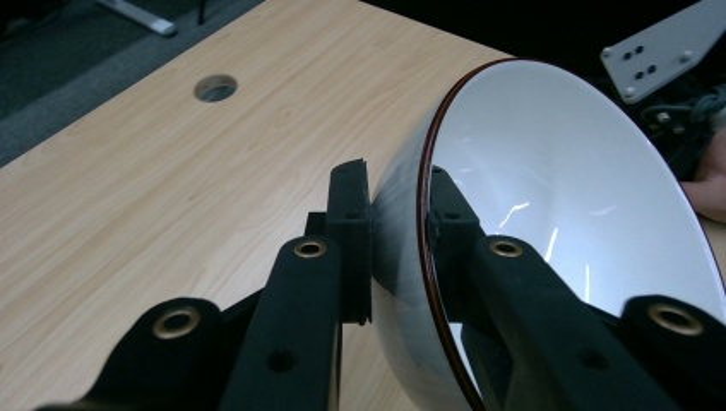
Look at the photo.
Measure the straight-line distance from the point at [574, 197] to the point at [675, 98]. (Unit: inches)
My estimate is 5.7 inches.
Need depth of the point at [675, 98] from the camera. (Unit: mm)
I'd estimate 251 millimeters.
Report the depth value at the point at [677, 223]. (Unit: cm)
About 16.6 centimeters from the camera.
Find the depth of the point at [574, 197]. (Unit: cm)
The camera is 18.5 centimeters from the point at [574, 197].
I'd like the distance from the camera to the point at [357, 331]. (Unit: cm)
Somewhere near 27.2 centimeters.
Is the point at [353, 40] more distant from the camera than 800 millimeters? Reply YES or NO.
NO
